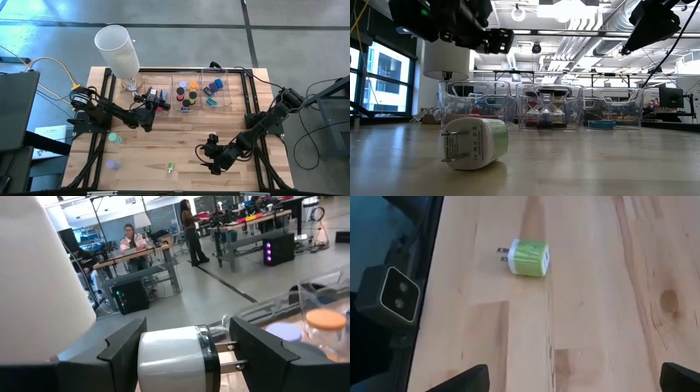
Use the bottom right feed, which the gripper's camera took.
- TCP lateral offset to the green plug at [527, 256]: 1.5 inches left
- jaw tips to the green plug at [527, 256] forward along the gripper's axis: 6.5 inches
